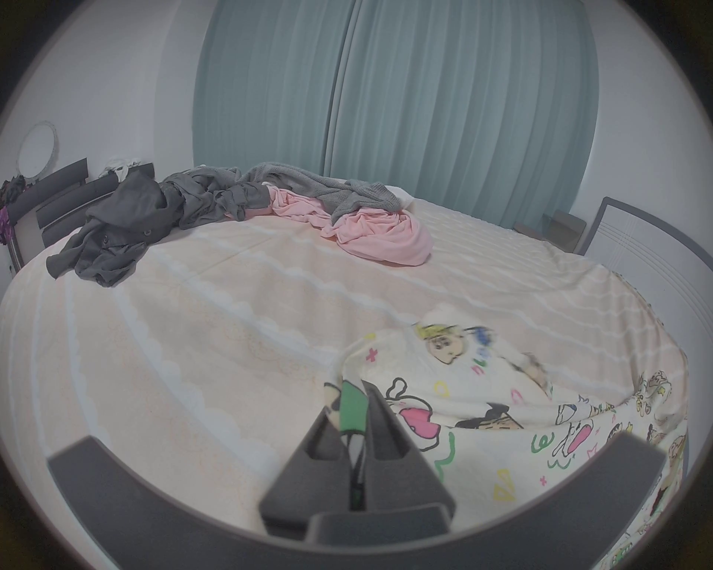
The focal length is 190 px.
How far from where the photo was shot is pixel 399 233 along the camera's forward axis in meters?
0.258

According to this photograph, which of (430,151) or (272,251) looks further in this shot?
(430,151)

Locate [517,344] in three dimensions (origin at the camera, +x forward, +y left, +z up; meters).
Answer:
(0.166, -0.177, -0.065)

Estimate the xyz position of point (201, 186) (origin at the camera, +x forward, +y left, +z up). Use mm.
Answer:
(266, 279, 179)

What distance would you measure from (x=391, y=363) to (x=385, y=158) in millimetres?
1288

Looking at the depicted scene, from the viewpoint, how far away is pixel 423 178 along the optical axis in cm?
107.6

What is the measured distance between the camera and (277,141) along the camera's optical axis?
1143mm

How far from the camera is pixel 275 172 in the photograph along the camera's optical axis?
34.1cm

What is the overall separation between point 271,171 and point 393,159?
0.996 meters

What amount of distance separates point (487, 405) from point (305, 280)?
0.623ft

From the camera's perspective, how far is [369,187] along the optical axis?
27.0 centimetres

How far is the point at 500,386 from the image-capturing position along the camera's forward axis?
0.098 m

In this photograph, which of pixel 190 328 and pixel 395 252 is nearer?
pixel 190 328

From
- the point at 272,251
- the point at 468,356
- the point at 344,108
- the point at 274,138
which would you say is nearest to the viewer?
the point at 468,356

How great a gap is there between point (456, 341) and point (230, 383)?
0.160 meters

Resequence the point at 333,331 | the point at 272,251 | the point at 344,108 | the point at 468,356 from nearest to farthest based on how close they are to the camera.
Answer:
the point at 468,356, the point at 333,331, the point at 272,251, the point at 344,108

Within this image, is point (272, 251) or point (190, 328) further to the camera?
point (272, 251)

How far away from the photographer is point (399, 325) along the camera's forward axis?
17.1 centimetres

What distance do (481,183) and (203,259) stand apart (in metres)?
1.392

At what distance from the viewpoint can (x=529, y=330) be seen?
7.45 inches

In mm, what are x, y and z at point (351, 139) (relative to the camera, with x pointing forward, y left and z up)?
(1049, 23, 929)

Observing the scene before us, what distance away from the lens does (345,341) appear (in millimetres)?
147

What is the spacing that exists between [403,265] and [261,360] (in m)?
0.218
